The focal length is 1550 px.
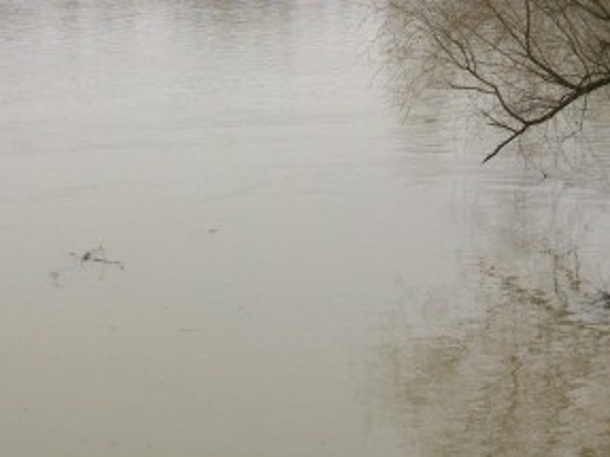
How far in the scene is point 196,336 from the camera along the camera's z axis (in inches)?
479

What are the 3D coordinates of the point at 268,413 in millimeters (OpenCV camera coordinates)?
(-245, 1240, 10442)

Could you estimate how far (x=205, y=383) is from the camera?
36.2ft

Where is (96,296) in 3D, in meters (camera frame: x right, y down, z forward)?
(-1.78, 0.58, 13.19)

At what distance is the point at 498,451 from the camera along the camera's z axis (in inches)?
389

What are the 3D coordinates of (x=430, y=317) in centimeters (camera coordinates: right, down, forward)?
(104, 75, 1312)

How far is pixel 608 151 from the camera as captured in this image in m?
21.3

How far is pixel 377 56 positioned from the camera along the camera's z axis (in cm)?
3197

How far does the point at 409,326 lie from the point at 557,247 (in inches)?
135

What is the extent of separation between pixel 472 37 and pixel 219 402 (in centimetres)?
923

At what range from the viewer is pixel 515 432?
1027 cm

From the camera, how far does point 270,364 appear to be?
37.9 ft

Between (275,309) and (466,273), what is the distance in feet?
7.97

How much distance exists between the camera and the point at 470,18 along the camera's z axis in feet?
56.6

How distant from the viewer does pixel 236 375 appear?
36.9 feet
